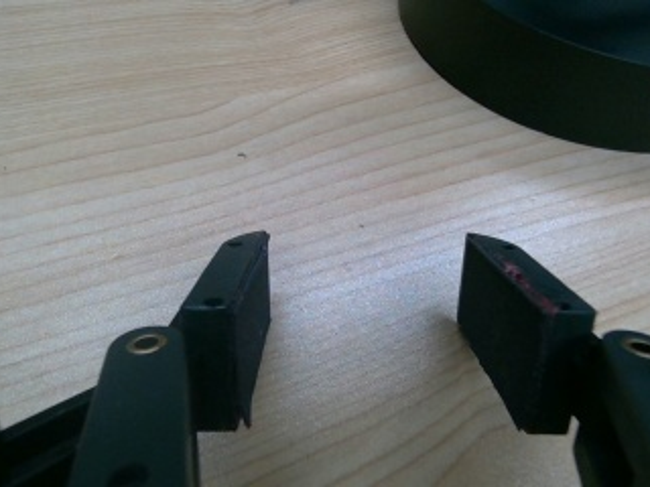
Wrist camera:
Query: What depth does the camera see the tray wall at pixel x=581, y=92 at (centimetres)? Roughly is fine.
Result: about 13 centimetres
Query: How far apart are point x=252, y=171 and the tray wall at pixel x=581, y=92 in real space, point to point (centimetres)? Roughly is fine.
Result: about 10 centimetres
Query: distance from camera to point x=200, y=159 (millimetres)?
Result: about 134 millimetres
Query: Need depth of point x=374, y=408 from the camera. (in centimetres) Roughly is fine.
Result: about 10 centimetres
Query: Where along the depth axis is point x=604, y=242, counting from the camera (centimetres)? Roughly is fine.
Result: about 12 centimetres
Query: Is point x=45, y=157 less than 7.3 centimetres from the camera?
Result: no
